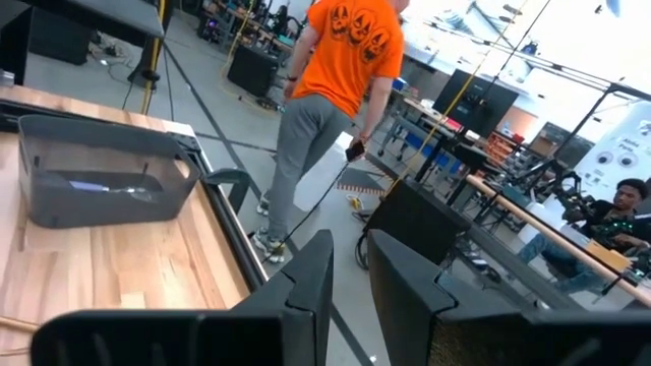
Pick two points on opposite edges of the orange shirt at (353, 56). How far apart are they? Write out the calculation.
Actual span: about 39.1 cm
Endpoints: (316, 49), (400, 65)
Span in the image = sqrt((400 - 316)^2 + (65 - 49)^2) = 86 px
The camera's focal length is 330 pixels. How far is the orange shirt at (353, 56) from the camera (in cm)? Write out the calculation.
Depth = focal length * actual span / span in the image = 330 * 39.1 / 86 = 150.0 cm
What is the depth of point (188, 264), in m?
0.444
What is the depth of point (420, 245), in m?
2.291
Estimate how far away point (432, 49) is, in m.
4.680
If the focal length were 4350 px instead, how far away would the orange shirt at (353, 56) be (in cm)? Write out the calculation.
Depth = focal length * actual span / span in the image = 4350 * 39.1 / 86 = 1977.7 cm
